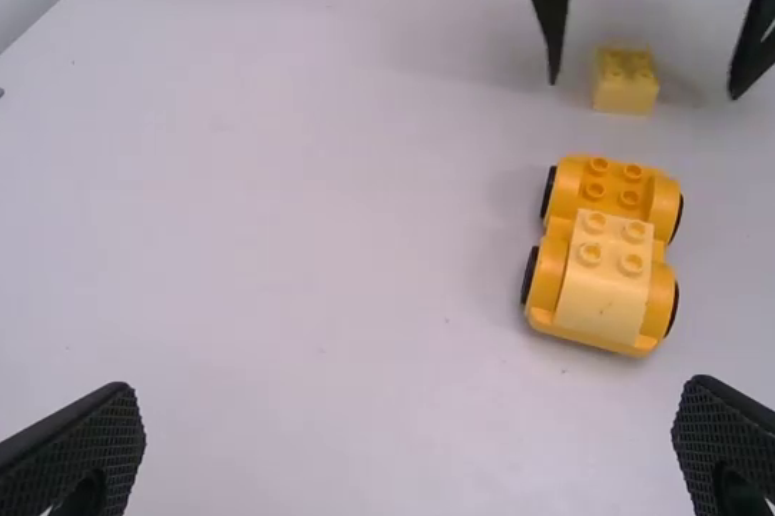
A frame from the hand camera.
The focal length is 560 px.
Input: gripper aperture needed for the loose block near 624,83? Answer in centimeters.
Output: 3.4cm
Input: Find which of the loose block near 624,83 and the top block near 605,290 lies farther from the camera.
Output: The loose block
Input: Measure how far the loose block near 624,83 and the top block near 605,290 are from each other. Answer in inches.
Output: 5.7in
